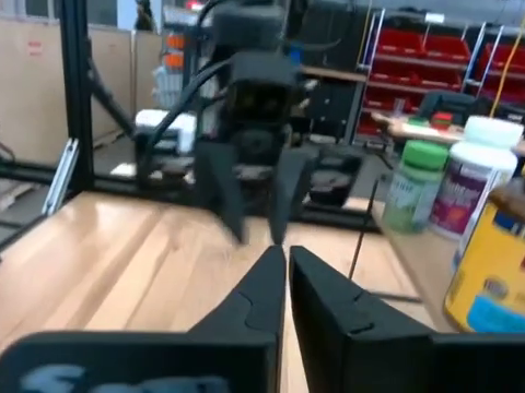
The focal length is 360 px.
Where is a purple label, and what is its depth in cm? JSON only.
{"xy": [464, 181], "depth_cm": 36.8}
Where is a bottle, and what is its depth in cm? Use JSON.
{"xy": [418, 175], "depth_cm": 37.4}
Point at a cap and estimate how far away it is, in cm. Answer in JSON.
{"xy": [491, 131], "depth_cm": 35.4}
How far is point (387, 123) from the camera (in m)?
2.445
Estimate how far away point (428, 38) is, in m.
3.659
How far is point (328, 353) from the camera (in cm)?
6.7
